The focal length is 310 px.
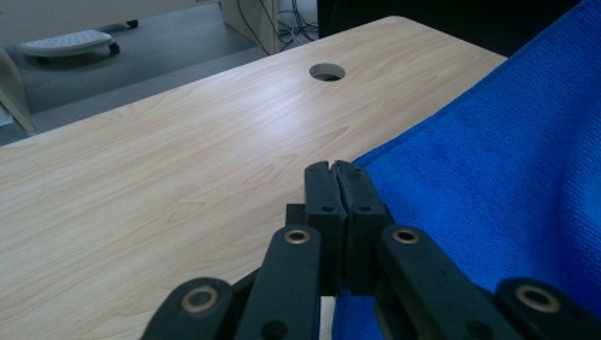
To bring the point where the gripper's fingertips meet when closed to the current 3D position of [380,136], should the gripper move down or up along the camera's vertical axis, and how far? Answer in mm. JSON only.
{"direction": "up", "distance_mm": 43}

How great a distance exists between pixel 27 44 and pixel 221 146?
176.0 centimetres

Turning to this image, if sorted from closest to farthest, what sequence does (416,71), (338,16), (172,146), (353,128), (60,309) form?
(60,309)
(172,146)
(353,128)
(416,71)
(338,16)

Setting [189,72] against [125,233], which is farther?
[189,72]

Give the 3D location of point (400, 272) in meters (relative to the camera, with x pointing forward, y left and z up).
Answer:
(0.061, -0.020, -0.020)

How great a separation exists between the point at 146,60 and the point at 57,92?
0.426 m

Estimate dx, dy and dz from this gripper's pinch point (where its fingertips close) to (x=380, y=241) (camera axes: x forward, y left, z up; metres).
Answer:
(-0.042, -0.009, -0.009)

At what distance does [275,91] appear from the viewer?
0.386 meters

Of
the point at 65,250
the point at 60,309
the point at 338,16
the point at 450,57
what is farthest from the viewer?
the point at 338,16

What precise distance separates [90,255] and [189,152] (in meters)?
0.123

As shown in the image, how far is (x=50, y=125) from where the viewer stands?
121.6cm

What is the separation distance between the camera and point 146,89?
4.581 feet

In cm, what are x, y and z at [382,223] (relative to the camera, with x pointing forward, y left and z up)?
(8.0, -2.1, -1.4)

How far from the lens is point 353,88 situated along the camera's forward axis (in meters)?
0.393

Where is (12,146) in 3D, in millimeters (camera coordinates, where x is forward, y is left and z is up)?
(306, 290, 24)

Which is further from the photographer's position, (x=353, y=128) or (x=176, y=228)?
(x=353, y=128)

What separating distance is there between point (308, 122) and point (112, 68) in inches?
61.69

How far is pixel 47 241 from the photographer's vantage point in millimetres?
236

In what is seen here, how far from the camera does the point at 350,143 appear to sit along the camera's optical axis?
321 mm

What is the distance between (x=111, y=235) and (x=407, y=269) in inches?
9.84

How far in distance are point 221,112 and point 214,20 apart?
1889 mm

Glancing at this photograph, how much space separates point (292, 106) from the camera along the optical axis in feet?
1.192

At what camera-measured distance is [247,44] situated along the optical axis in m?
1.736

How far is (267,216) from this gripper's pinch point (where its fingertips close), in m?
0.151

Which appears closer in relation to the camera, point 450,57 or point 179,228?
point 179,228

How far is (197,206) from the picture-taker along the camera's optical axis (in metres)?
0.262

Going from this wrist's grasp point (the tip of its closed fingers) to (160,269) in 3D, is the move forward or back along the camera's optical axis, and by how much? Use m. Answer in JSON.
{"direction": "forward", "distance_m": 0.109}
